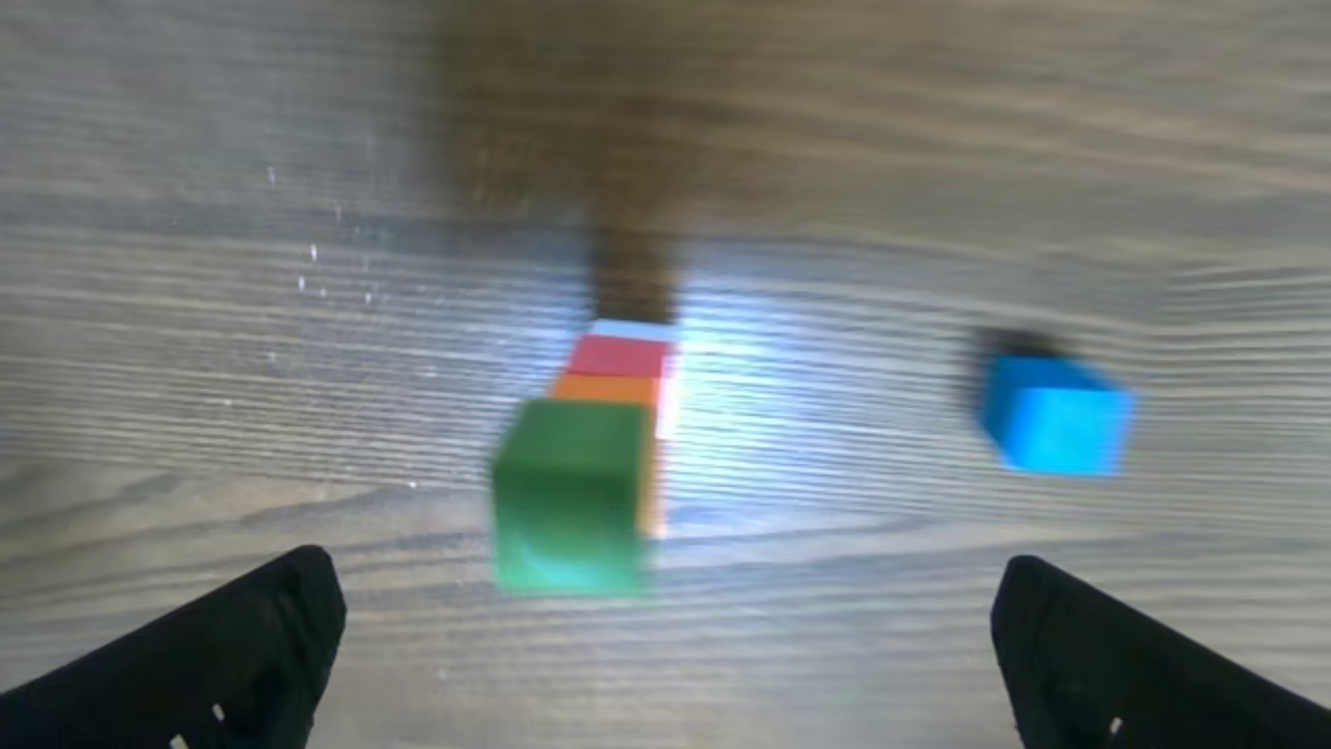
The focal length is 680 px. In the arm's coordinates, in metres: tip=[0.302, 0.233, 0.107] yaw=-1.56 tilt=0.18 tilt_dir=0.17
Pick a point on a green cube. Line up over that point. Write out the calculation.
Green cube: at (572, 496)
Going straight down, the gripper lands at: (680, 363)
Gap right in the image ≈ -0.016 m
Gap up in the image ≈ 0.007 m (measured parallel to the ground, though from here the point appears below the landing spot)
Image right, in the arm's axes = (cos(yaw), sin(yaw)) = (cos(-1.56), sin(-1.56)) = (0.011, -1.000)
Image up, in the arm's axes = (-sin(yaw), cos(yaw)) = (1.000, 0.011)
Move = gap right × image right + gap up × image up = -0.016 × (0.011, -1.000) + 0.007 × (1.000, 0.011) = (0.007, 0.016) m
Goal = tip + move = (0.302, 0.233) + (0.007, 0.016) = (0.309, 0.249) m
Length of the move = √(0.007² + 0.016²) = 0.017 m
Lined up before moving (within 0.02 m)? 0.017 < 0.02, so yes
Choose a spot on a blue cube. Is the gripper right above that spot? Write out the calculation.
Blue cube: at (1057, 417)
Going straight down, the gripper lands at: (680, 363)
Gap right in the image ≈ 0.105 m
Gap up in the image ≈ -0.005 m
Image right, in the arm's axes = (cos(yaw), sin(yaw)) = (cos(-1.56), sin(-1.56)) = (0.011, -1.000)
Image up, in the arm's axes = (-sin(yaw), cos(yaw)) = (1.000, 0.011)
Move = gap right × image right + gap up × image up = 0.105 × (0.011, -1.000) + (-0.005) × (1.000, 0.011) = (-0.004, -0.105) m
Goal = tip + move = (0.302, 0.233) + (-0.004, -0.105) = (0.298, 0.128) m
Length of the move = √((-0.004)² + (-0.105)²) = 0.105 m
Lined up (within 0.02 m)? 0.105 ≥ 0.02, so no
